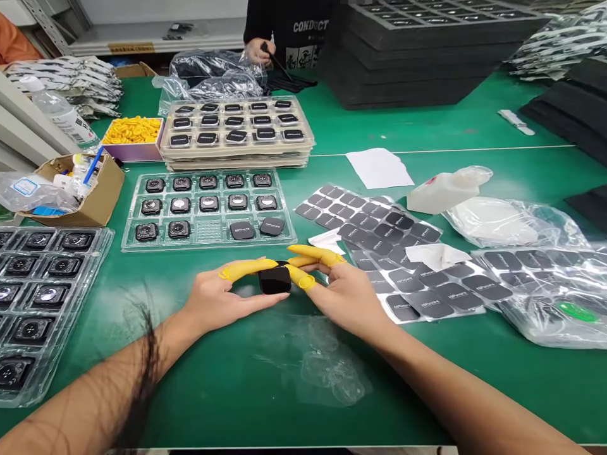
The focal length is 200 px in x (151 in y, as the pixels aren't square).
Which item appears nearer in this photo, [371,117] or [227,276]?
[227,276]

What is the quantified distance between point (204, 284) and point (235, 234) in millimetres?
149

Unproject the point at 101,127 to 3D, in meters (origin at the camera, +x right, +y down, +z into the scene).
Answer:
(-0.532, -0.368, 0.410)

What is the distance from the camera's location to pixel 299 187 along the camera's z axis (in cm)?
44.4

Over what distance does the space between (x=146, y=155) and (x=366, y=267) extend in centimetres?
55.2

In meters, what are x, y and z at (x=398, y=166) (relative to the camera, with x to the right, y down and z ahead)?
(0.187, -0.172, 0.528)

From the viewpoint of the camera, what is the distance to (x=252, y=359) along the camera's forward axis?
0.249 metres

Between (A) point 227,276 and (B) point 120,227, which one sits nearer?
(A) point 227,276

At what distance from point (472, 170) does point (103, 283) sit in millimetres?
607

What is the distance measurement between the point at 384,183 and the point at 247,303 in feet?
1.373

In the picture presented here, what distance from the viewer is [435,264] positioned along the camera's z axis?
410 millimetres

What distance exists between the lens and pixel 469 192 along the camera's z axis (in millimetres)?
421

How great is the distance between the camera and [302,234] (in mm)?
378

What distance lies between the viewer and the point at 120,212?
29.4 centimetres

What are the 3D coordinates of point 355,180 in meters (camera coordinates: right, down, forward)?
(0.100, -0.132, 0.493)

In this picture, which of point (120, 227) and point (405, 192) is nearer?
point (120, 227)

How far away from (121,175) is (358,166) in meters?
0.519

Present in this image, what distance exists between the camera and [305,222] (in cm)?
39.5

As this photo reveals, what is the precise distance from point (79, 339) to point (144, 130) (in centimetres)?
50.8

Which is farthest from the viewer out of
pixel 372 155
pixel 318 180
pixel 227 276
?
pixel 372 155

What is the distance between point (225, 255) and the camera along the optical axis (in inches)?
12.52

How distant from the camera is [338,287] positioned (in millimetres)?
249

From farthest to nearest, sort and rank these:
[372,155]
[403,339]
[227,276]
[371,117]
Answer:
[371,117] → [372,155] → [403,339] → [227,276]
